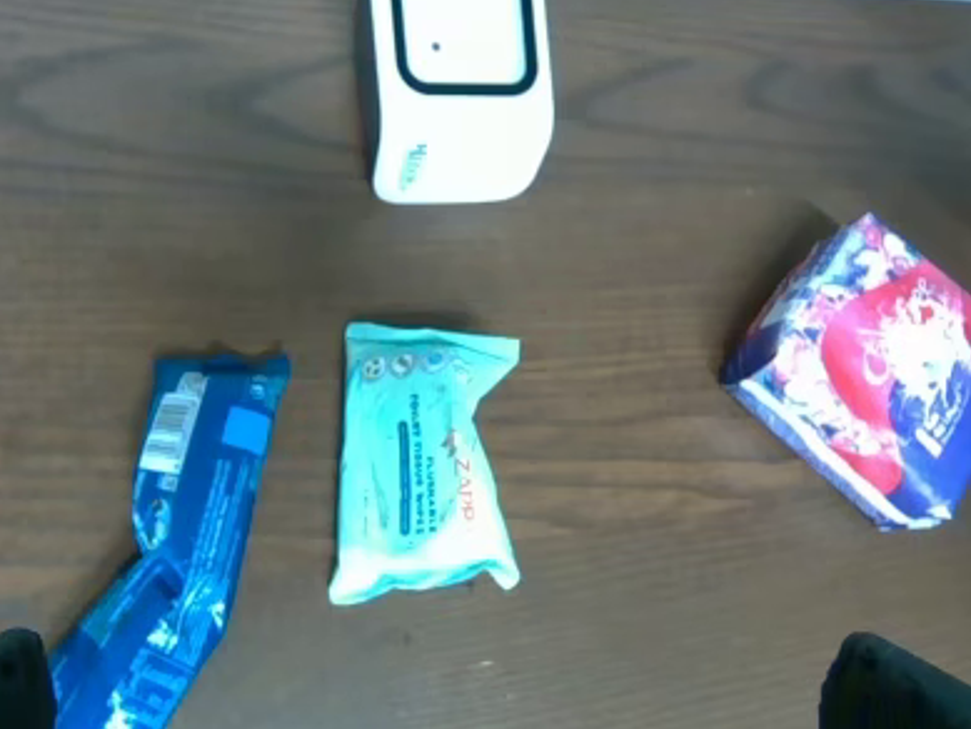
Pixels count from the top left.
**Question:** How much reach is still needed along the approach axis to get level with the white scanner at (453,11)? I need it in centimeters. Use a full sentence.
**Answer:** The axial distance from the jaws to the white scanner at (453,11) is 35.5 centimeters.

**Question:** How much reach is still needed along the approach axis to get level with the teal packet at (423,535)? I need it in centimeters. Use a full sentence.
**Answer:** The axial distance from the jaws to the teal packet at (423,535) is 20.9 centimeters.

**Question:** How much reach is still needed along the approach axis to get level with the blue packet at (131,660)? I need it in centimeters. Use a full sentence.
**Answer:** The axial distance from the jaws to the blue packet at (131,660) is 15.8 centimeters.

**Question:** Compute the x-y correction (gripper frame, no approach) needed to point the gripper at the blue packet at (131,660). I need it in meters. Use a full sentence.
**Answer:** To center the blue packet at (131,660) on the tool axis, the gripper moves 0.114 meters to the left and 0.153 meters down.

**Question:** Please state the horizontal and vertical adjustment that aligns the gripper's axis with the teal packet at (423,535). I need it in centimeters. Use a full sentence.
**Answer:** The in-plane displacement from the gripper axis to the teal packet at (423,535) amounts to 0.4 centimeters to the left and 13.3 centimeters down.

